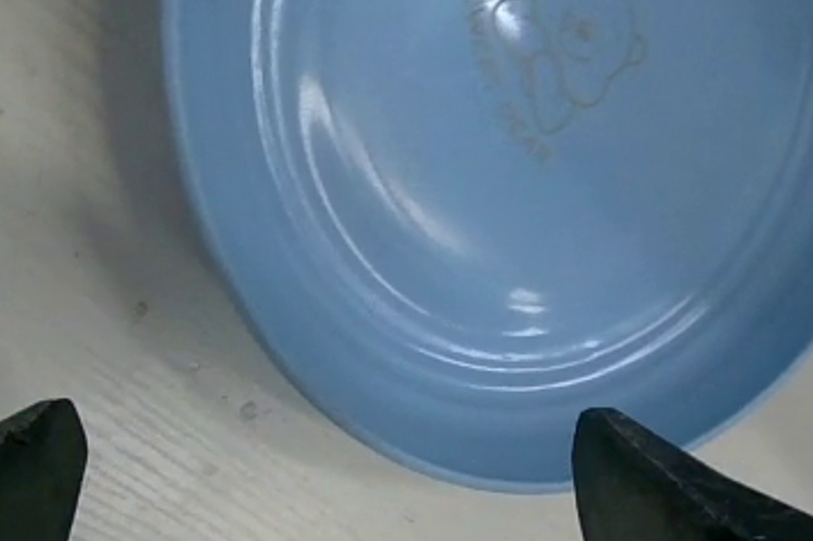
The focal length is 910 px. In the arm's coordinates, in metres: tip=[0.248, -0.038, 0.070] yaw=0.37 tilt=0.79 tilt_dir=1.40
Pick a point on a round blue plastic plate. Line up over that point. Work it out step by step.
Round blue plastic plate: pixel (558, 109)
Where the gripper would land: (217, 349)
Error right in the picture ≈ 0.085 m
Error up in the picture ≈ 0.051 m
Picture right, in the arm's axes = (cos(yaw), sin(yaw)) = (cos(0.37), sin(0.37)) = (0.932, 0.362)
Picture up, in the arm's axes = (-sin(yaw), cos(yaw)) = (-0.362, 0.932)
Move = error right * picture right + error up * picture up = 0.085 * (0.932, 0.362) + 0.051 * (-0.362, 0.932) = (0.061, 0.078) m
Goal = tip + move = (0.248, -0.038) + (0.061, 0.078) = (0.309, 0.040) m
Distance to move = sqrt(0.061^2 + 0.078^2) = 0.099 m
Lined up to begin with (within 0.02 m)? 0.099 >= 0.02, so no
